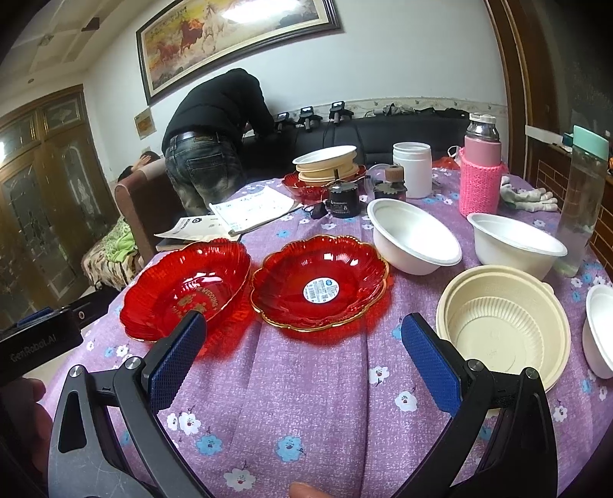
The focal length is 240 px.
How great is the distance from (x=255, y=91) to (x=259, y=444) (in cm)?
132.8

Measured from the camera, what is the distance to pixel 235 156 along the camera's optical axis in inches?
35.17

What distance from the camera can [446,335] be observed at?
0.477 feet

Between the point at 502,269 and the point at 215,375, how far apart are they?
307 mm

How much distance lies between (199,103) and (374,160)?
3.264ft

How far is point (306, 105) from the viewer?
1.416 m

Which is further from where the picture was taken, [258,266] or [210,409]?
[258,266]

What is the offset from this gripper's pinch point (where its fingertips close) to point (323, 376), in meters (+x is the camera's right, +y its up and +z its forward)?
(0.017, -0.073, 0.054)

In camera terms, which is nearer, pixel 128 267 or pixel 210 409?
pixel 210 409

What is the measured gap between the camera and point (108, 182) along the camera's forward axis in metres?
2.201

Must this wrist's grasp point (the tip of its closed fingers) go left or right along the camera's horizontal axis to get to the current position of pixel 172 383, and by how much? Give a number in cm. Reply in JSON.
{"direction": "left", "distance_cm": 5.0}

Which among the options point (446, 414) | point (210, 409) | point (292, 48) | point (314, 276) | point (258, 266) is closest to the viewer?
point (446, 414)

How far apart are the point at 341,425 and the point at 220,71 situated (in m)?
2.051

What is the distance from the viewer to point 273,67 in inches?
50.69

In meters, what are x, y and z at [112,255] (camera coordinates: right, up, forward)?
(-1.461, -0.041, 1.380)

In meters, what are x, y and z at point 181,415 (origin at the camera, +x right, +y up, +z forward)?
(-0.114, -0.154, 0.159)

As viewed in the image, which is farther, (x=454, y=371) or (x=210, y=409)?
(x=210, y=409)

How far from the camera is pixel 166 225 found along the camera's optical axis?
4.085 feet

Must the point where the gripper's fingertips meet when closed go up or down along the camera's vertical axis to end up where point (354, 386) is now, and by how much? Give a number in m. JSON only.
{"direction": "down", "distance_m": 0.076}

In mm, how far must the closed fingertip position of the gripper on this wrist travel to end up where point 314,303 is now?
133

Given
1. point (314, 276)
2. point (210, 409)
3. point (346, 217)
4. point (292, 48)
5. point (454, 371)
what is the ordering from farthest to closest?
point (292, 48)
point (346, 217)
point (314, 276)
point (210, 409)
point (454, 371)

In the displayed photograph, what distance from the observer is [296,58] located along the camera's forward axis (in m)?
1.222

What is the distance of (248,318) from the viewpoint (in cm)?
25.8

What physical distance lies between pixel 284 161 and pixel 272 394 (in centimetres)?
142.3

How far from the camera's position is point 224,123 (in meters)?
0.823

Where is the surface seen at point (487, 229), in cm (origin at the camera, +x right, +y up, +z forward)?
(24.1, 2.8, 23.9)

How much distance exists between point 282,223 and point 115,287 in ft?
6.370
